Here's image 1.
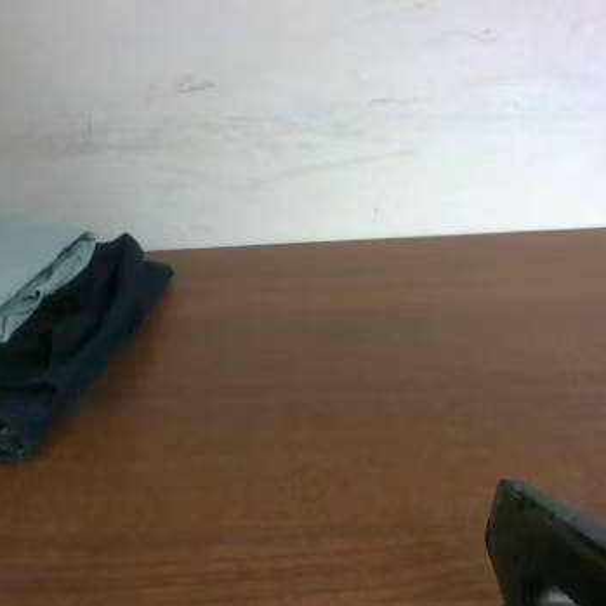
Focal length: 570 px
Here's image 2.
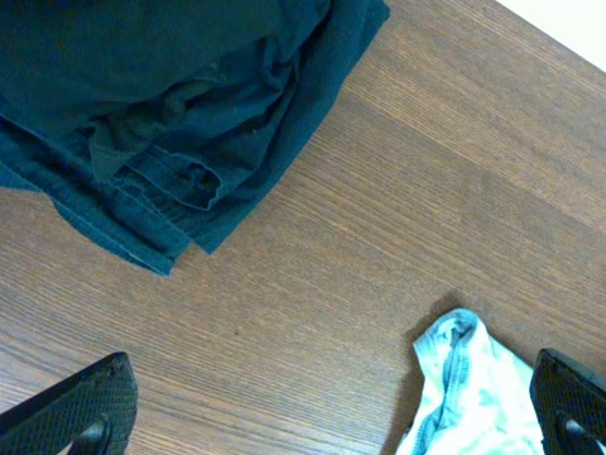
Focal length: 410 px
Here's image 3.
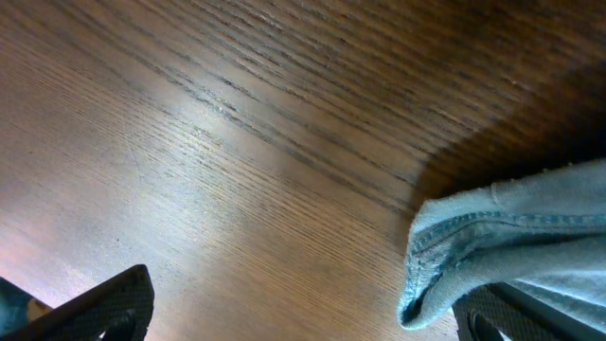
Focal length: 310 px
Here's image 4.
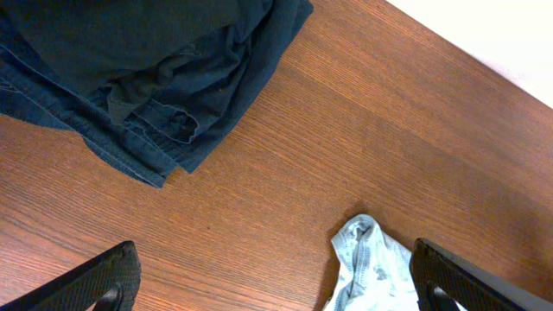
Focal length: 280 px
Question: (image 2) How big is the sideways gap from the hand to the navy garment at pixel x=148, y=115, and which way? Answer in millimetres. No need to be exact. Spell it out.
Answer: Left: one hundred fifteen millimetres

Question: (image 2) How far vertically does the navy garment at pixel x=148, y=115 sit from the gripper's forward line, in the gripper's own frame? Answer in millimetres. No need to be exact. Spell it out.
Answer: Up: twenty-four millimetres

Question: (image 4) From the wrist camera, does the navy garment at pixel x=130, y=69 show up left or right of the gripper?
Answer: Left

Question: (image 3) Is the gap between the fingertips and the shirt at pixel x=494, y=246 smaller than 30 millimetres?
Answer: No

